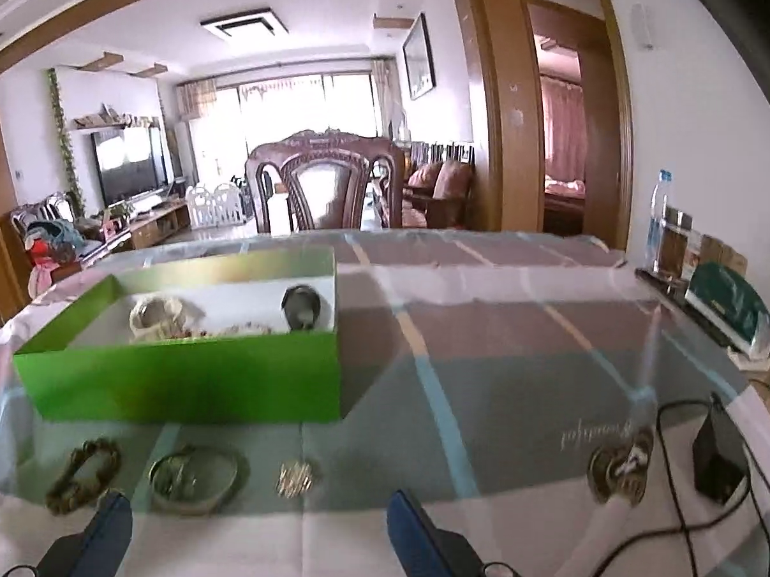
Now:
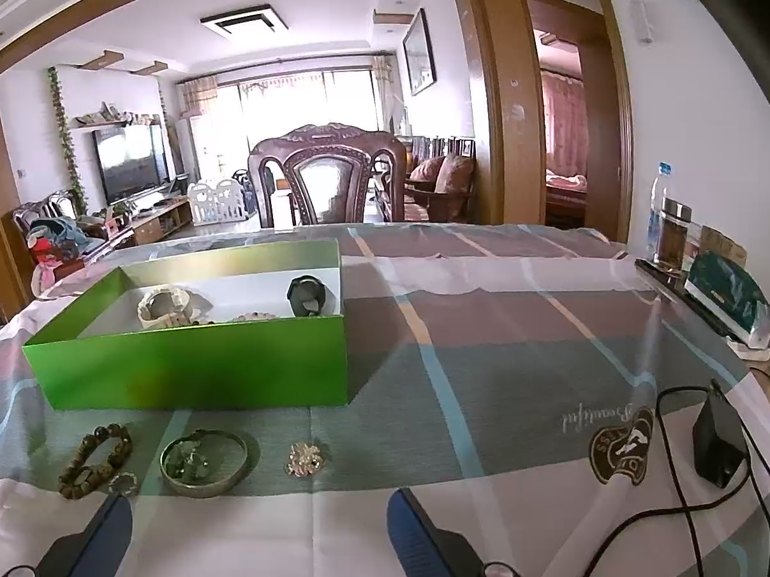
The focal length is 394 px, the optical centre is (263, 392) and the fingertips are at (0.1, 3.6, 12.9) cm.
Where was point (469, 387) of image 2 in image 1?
[465, 402]
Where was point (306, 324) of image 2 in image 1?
[299, 337]
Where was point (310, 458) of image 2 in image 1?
[301, 478]
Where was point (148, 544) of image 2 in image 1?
[135, 562]
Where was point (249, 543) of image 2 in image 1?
[237, 564]
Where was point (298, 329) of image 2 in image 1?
[291, 342]
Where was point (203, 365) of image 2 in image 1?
[193, 378]
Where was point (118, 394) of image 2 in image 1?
[107, 406]
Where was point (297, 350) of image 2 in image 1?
[290, 364]
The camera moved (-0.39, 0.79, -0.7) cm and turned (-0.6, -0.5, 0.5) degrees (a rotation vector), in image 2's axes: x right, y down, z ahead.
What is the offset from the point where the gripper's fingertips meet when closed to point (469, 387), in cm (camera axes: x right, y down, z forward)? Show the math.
Match in image 1: (465, 402)
Lens distortion: too large to triangulate
Estimated depth: about 28.2 cm
Right of the camera: about 16.4 cm
Down from the camera: about -0.4 cm
Offset = (right, down, depth) - fingertips = (16.4, -0.4, 28.2) - (0.1, 3.6, 12.9) = (16.3, -4.0, 15.3) cm
Between the fingers? no
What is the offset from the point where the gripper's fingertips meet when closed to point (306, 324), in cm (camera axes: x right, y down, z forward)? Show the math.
Match in image 1: (299, 337)
Lens distortion: small
Without the rotation = (299, 337) rotated by (0.6, 0.5, -0.5) degrees = (302, 332)
Parallax in y = 332 - 324 = 8 px, too small to triangulate
Estimated depth: about 25.0 cm
Right of the camera = (x - centre x) * depth / focal length = (306 - 263) * 25.0 / 394 = 2.7 cm
Down from the camera = (y - centre y) * depth / focal length = (324 - 392) * 25.0 / 394 = -4.3 cm
Offset = (right, down, depth) - fingertips = (2.7, -4.3, 25.0) - (0.1, 3.6, 12.9) = (2.6, -7.9, 12.1) cm
Between the fingers? no
